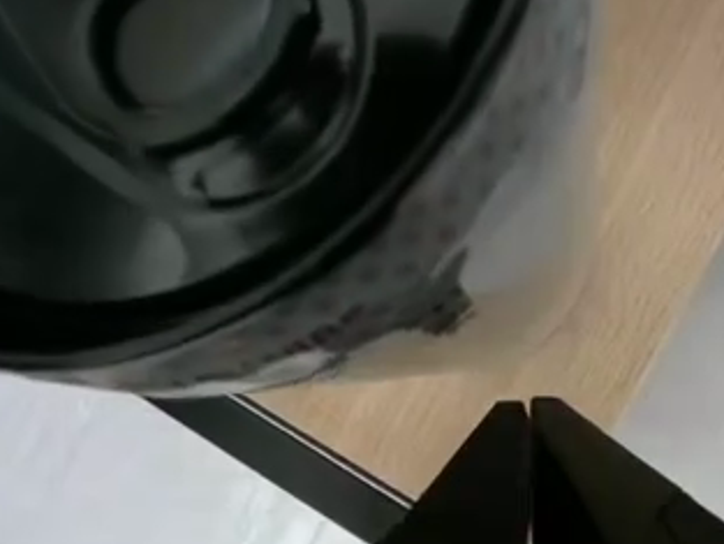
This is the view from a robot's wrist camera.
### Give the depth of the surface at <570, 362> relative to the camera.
17.7 centimeters

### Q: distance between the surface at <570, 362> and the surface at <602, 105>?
6.4 centimeters

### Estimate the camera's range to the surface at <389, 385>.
19.0 centimeters

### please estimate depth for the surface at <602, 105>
18.3 centimeters

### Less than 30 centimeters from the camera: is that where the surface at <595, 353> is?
yes

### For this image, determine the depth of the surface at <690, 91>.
17.7 centimeters

